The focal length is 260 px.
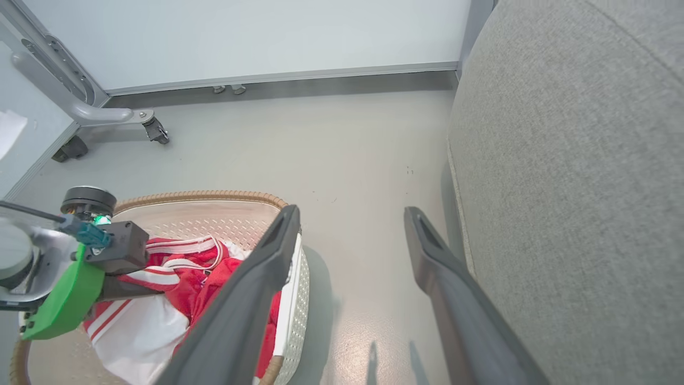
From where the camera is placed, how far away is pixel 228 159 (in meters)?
0.60

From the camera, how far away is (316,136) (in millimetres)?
600

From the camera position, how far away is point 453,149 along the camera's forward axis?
0.35 metres

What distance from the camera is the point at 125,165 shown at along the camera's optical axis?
63.5 centimetres

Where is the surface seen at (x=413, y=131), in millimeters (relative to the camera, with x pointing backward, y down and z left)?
(-570, -131, -157)

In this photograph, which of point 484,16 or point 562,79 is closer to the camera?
point 562,79

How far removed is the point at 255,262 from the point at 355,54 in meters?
0.61

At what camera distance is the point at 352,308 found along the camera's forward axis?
1.253 ft

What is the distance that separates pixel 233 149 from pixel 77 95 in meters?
0.47

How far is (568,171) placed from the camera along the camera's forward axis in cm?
14.4

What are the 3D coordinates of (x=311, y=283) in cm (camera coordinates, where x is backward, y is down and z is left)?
(-41.0, 14.3, 4.7)

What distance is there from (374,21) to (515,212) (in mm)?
501

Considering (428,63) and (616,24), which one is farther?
(428,63)

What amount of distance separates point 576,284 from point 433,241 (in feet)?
0.34

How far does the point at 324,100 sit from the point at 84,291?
59.8 cm

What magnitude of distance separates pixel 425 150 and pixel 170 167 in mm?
577

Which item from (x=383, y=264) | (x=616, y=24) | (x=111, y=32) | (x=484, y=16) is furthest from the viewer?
(x=111, y=32)

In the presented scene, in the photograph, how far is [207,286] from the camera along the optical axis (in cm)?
33.9

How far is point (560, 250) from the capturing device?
0.14 m

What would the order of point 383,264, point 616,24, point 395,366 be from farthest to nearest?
point 383,264 → point 395,366 → point 616,24

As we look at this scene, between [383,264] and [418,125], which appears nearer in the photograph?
[383,264]

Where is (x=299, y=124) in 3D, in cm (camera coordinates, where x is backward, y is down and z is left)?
(-63.3, -16.3, 10.1)

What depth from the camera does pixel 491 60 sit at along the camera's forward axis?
0.24 meters
